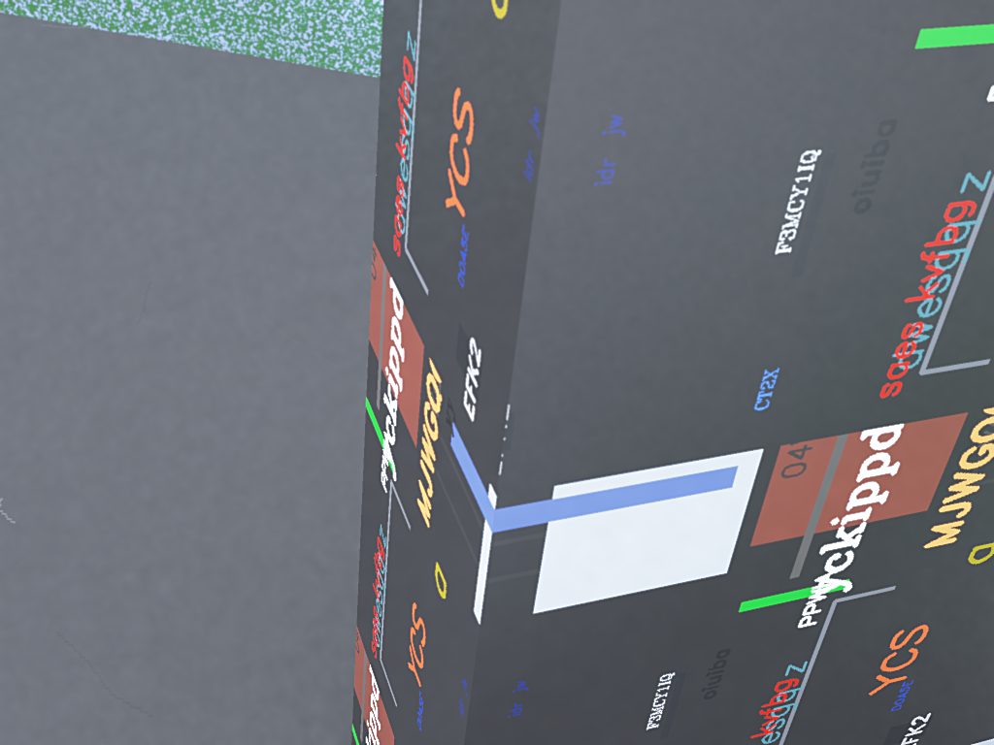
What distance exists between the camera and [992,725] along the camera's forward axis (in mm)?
267

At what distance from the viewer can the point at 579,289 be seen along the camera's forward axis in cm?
15.7

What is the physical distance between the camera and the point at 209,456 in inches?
15.96

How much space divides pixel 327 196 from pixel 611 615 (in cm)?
35.3

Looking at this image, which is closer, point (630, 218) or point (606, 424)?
point (630, 218)

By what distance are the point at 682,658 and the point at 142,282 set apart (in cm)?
30.9

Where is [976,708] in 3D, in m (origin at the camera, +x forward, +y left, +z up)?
(0.260, -0.093, -0.066)

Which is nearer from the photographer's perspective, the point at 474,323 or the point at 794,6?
the point at 794,6

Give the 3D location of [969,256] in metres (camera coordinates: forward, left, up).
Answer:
(0.176, -0.062, 0.015)

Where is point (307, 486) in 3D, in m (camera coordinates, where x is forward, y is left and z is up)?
(0.399, 0.057, -0.034)

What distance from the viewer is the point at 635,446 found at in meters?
0.18

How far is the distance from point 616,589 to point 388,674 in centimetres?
7.5

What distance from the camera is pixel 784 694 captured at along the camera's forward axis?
232mm

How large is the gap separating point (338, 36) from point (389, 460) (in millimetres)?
667

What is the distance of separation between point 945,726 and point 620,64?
17.5 cm

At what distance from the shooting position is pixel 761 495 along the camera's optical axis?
194 mm

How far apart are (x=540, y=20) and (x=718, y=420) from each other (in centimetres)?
6.5

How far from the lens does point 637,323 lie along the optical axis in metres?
0.16

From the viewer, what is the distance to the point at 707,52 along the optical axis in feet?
0.47

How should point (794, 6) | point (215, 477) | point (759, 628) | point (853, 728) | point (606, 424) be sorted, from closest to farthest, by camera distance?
1. point (794, 6)
2. point (606, 424)
3. point (759, 628)
4. point (853, 728)
5. point (215, 477)

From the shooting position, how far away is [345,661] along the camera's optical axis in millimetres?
350

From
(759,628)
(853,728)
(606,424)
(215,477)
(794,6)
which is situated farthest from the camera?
(215,477)
